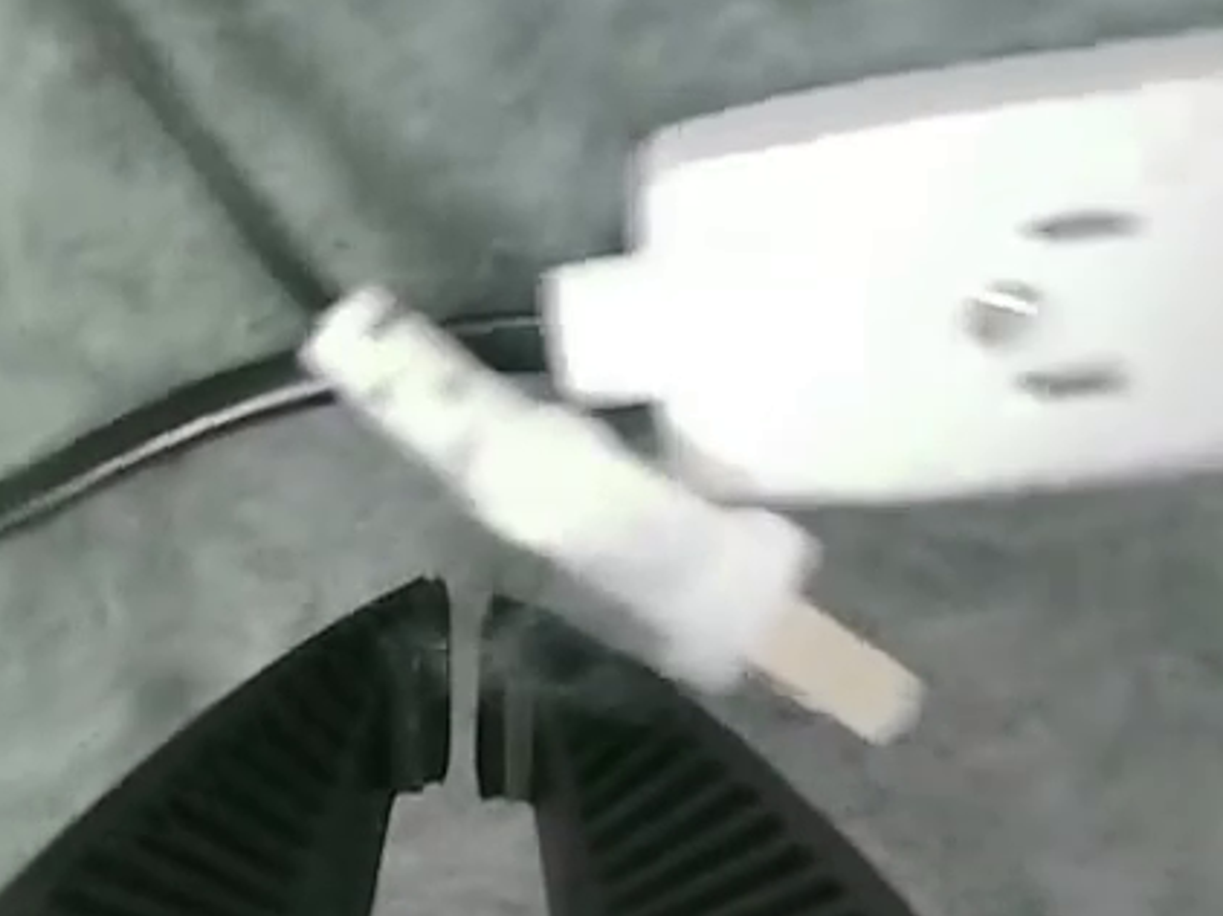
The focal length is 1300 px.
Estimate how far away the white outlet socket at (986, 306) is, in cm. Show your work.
True size: about 3.6 cm
Endpoints: (959, 68), (1008, 492)
Size in the image = sqrt((1008 - 959)^2 + (492 - 68)^2) = 427 px
Depth = focal length * true size / size in the image = 1300 * 3.6 / 427 = 11.0 cm
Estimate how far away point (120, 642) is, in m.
0.131
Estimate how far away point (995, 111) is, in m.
0.102
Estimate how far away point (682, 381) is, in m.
0.109
